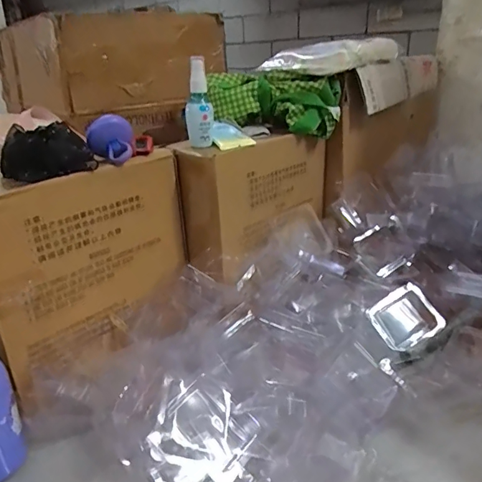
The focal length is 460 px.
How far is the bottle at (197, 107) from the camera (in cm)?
63.6
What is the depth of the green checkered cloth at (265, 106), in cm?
74.6
